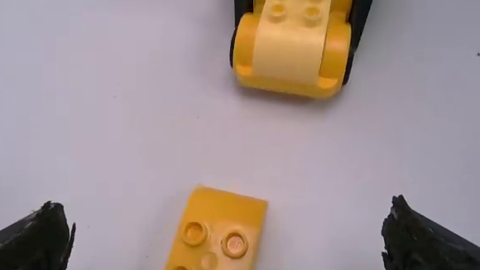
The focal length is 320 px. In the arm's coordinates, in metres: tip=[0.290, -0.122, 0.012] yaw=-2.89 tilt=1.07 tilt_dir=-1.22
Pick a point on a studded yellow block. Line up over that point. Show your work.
Studded yellow block: pixel (210, 263)
Going straight down, the gripper lands at: (238, 243)
Error right in the image ≈ -0.011 m
Error up in the image ≈ -0.006 m
Image right, in the arm's axes = (cos(yaw), sin(yaw)) = (cos(-2.89), sin(-2.89)) = (-0.969, -0.249)
Image up, in the arm's axes = (-sin(yaw), cos(yaw)) = (0.249, -0.969)
Move = error right × image right + error up × image up = -0.011 × (-0.969, -0.249) + (-0.006) × (0.249, -0.969) = (0.009, 0.009) m
Goal = tip + move = (0.290, -0.122) + (0.009, 0.009) = (0.299, -0.113) m
Distance to move = √(0.009² + 0.009²) = 0.013 m
Lined up before the move (within 0.02 m)? 0.013 < 0.02, so yes
